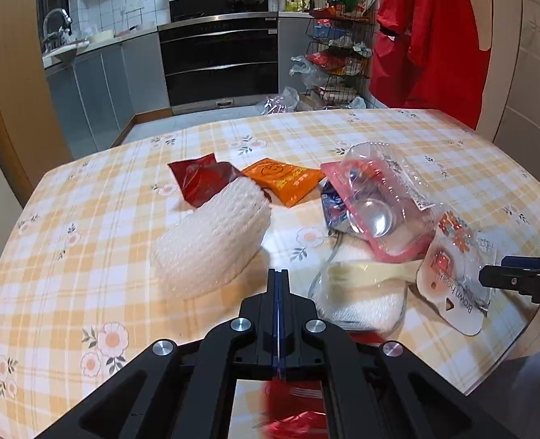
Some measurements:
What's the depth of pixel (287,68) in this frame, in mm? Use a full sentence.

In this image, the depth of pixel (287,68) is roughly 1704 millimetres.

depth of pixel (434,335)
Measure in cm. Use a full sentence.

In this image, the depth of pixel (434,335) is roughly 18.2 centimetres.

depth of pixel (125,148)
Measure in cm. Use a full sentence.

In camera coordinates, pixel (125,148) has a depth of 45.9 centimetres.

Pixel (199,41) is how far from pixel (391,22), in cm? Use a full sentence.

A string stretched from pixel (391,22) to pixel (199,41) would measure 146.2 centimetres.

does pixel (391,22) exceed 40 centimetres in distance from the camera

yes

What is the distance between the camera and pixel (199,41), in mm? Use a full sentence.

Looking through the camera, pixel (199,41) is about 1457 millimetres away.

